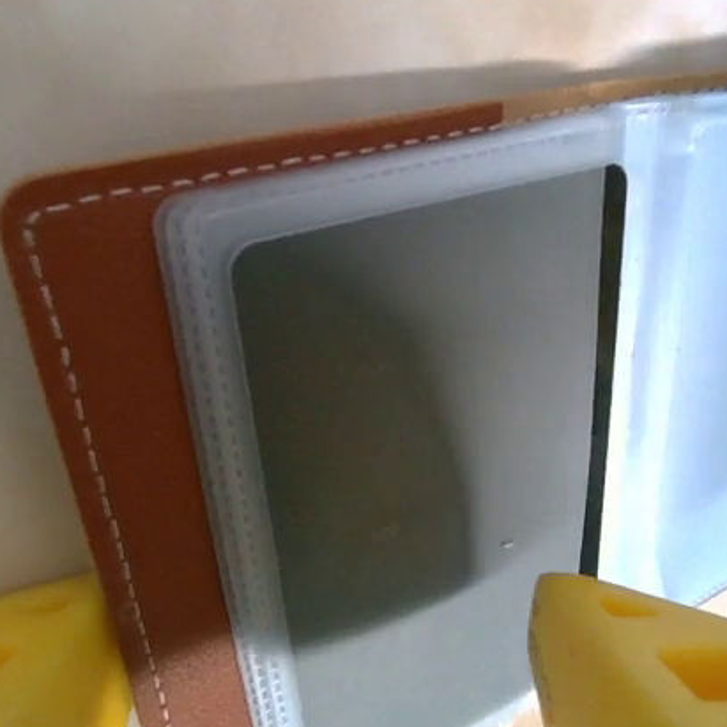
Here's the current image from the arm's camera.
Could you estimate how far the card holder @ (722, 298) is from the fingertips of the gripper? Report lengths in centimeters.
Around 7.7 centimeters, I'd say.
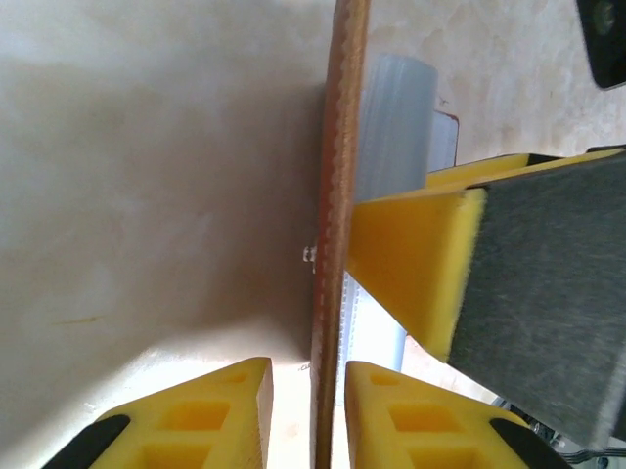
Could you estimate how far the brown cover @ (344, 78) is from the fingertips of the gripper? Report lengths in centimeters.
Around 6.8 centimeters, I'd say.
